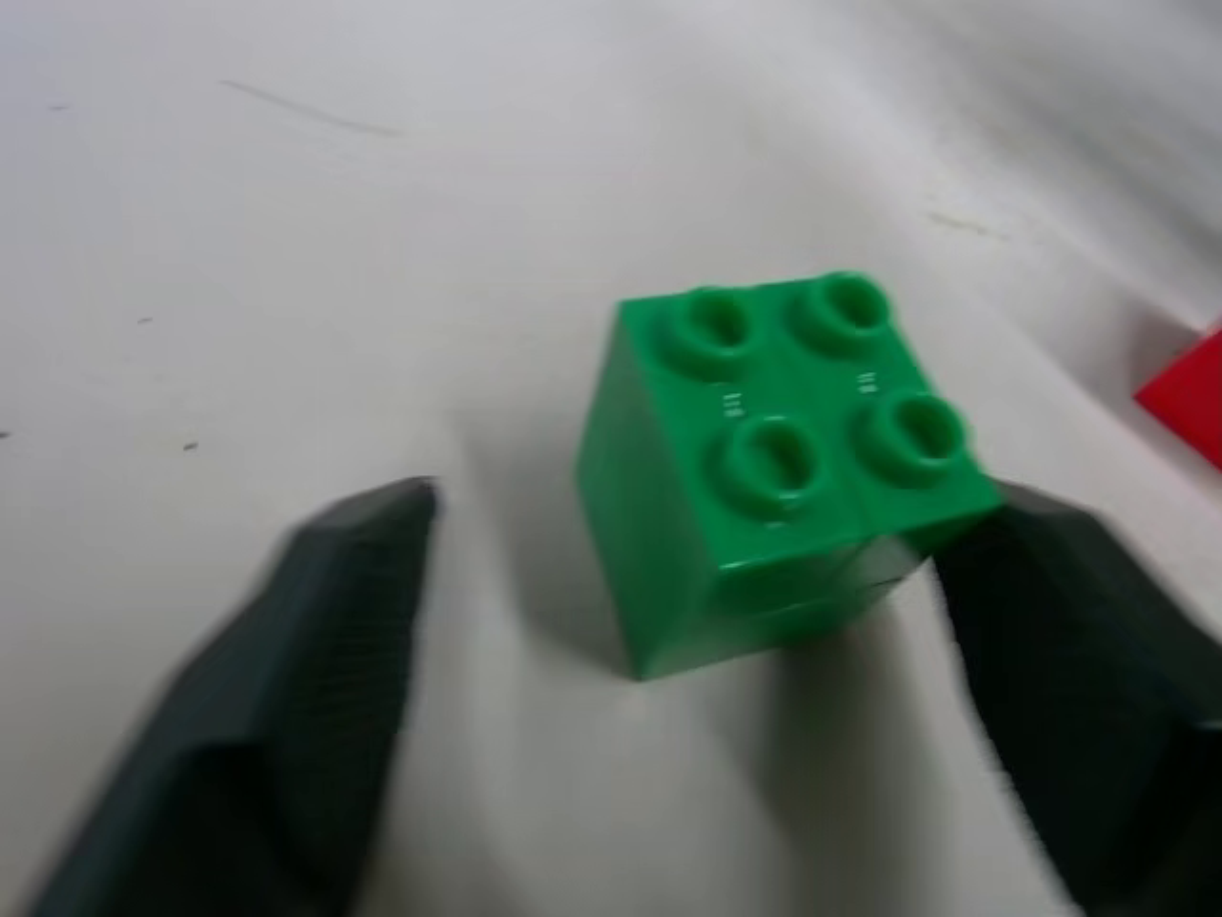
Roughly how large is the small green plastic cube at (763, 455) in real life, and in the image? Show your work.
Real span ~ 4.6 cm
Edges: (584, 507), (945, 404)
Apparent span = sqrt((945 - 584)**2 + (507 - 404)**2) = 375 px
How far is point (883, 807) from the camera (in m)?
0.090
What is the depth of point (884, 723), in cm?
9.5
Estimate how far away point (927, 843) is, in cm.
8.8
